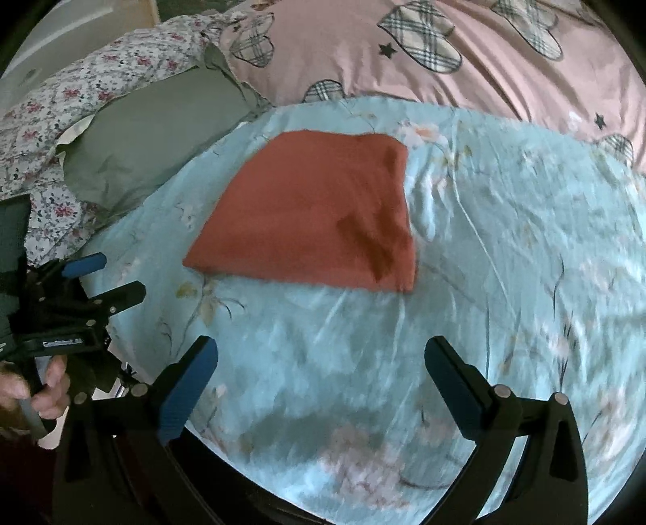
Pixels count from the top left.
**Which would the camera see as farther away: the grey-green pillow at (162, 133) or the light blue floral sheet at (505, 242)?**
grey-green pillow

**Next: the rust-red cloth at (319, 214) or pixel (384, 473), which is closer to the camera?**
pixel (384, 473)

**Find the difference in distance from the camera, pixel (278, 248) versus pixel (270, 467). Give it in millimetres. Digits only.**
109

